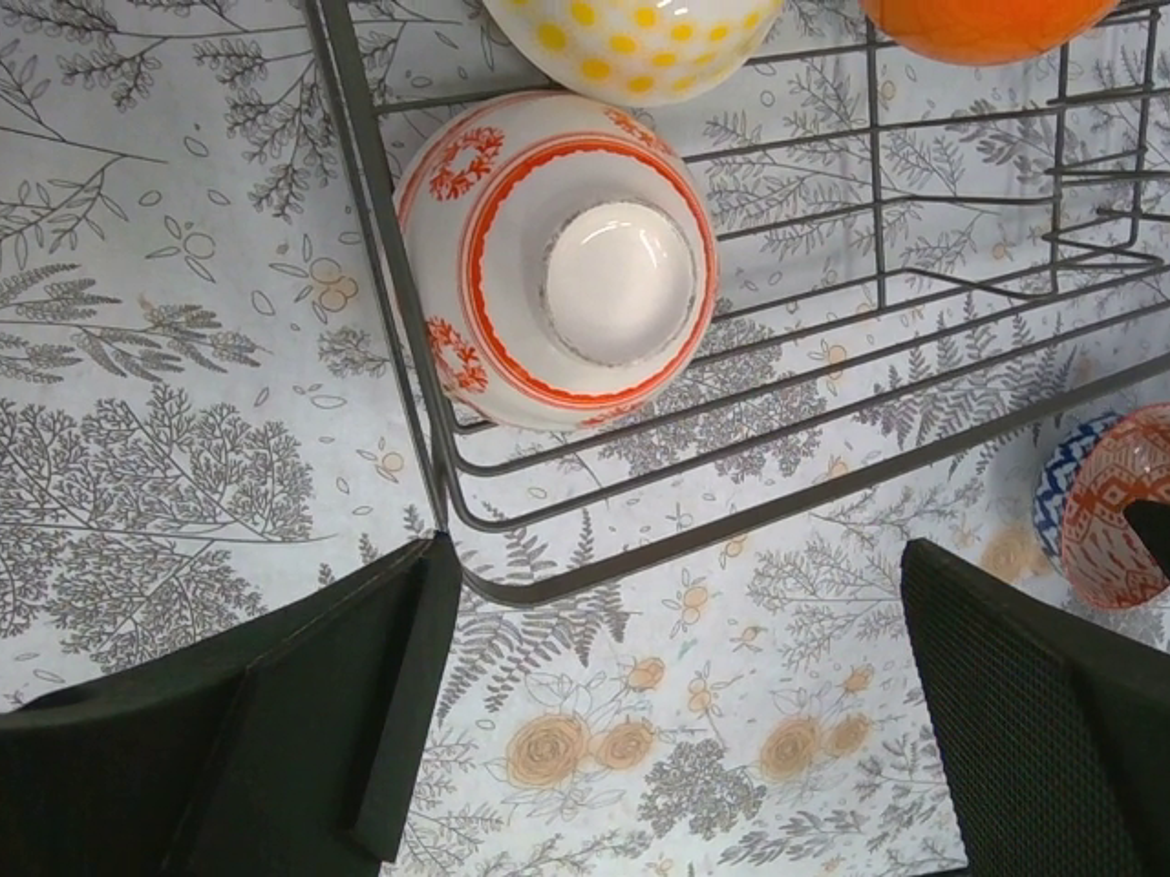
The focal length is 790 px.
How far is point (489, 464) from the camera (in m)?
0.311
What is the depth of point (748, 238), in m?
0.332
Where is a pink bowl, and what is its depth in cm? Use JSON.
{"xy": [1152, 461], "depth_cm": 44.6}
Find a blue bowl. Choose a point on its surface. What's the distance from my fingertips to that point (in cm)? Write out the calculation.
Where the fingertips would meet: at (674, 546), depth ≈ 14.9 cm
Blue bowl: at (1072, 452), depth ≈ 42.5 cm
Ahead = object depth - fingertip depth = 42.5 - 14.9 = 27.6 cm
Right of the fingertips ≈ 21.2 cm
Down from the fingertips ≈ -1.6 cm
Straight-line distance = √(ahead² + right² + down²) = √(27.6² + 21.2² + (-1.6)²) = 34.8 cm
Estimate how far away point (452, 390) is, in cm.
25.1
